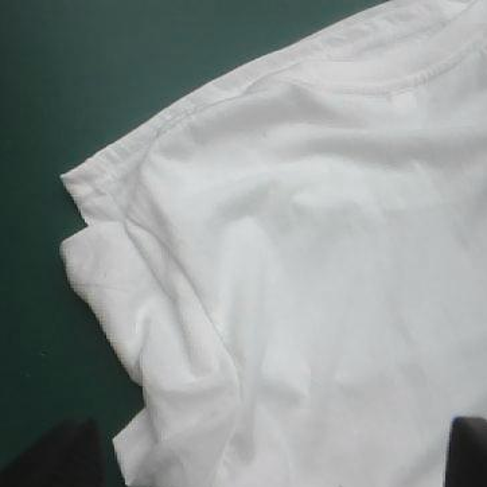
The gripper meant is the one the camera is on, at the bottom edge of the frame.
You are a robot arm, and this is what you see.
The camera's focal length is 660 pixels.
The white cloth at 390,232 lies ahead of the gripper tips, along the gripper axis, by 28.1 cm.
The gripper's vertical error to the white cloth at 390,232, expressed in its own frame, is 3.6 cm down.
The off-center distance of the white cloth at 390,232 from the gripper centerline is 7.1 cm right.
